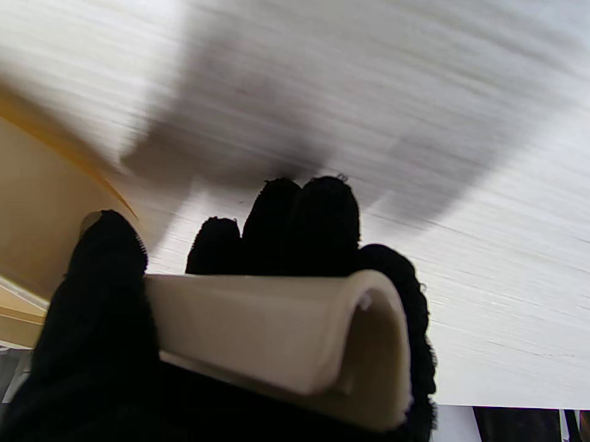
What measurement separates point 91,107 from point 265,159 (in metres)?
0.06

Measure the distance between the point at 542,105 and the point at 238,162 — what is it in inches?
3.22

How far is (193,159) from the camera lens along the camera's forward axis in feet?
0.38

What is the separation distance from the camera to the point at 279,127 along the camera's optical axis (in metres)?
0.10

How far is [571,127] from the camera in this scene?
8.8cm

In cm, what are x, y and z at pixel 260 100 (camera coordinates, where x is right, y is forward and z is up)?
(-1.0, 9.1, 3.3)

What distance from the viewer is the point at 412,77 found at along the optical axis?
0.08 metres

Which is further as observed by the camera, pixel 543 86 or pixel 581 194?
pixel 581 194

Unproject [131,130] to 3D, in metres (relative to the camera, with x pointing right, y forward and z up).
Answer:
(-0.055, 0.107, 0.030)

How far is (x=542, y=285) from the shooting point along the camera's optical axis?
0.16 m

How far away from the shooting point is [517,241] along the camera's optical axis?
13.4cm

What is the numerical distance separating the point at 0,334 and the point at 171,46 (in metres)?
0.82

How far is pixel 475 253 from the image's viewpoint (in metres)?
0.14

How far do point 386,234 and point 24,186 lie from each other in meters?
0.13

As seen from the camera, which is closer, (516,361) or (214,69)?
(214,69)

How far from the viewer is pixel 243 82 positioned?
86mm

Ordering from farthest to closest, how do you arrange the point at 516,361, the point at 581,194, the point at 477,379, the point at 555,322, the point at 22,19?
the point at 477,379 → the point at 516,361 → the point at 555,322 → the point at 581,194 → the point at 22,19

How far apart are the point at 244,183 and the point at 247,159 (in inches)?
0.55

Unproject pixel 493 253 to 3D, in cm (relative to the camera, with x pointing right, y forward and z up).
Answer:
(7.8, 14.3, -1.3)

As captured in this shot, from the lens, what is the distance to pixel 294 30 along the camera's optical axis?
74 mm

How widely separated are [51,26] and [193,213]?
0.09 meters

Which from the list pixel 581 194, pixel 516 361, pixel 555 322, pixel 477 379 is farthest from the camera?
pixel 477 379

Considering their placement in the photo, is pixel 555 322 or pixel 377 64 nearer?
pixel 377 64
